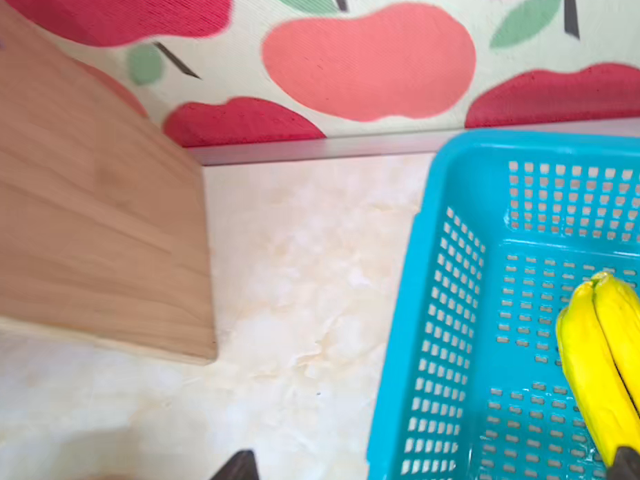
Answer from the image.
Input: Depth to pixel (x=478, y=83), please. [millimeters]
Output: Approximately 392 mm.
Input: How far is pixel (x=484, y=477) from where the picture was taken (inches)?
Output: Approximately 12.7 in.
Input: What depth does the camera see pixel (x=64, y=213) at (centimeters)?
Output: Approximately 35.0 cm.
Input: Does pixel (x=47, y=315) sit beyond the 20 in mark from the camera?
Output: No.
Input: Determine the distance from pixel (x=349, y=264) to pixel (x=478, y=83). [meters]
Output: Approximately 0.193 m.
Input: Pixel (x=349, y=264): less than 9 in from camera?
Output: No.
